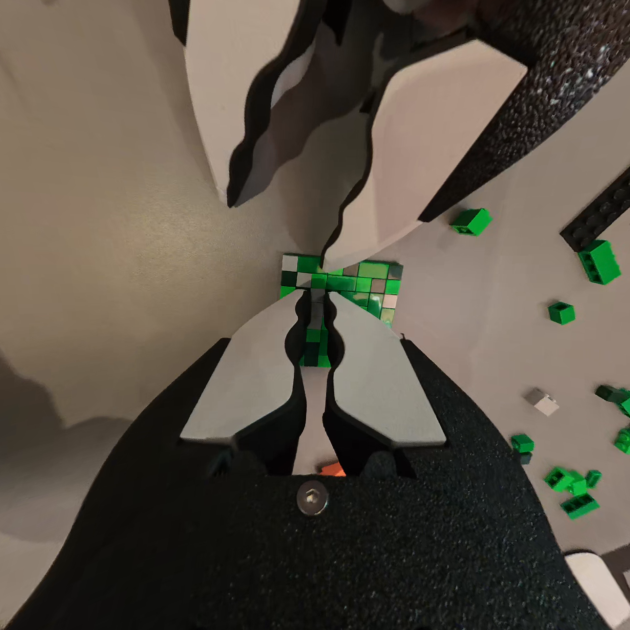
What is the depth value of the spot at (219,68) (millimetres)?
77 mm
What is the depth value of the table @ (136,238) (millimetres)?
134 mm
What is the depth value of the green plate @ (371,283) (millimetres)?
143 mm
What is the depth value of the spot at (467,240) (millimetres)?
144 mm
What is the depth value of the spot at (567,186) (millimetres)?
137 mm
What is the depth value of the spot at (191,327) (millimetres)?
152 mm
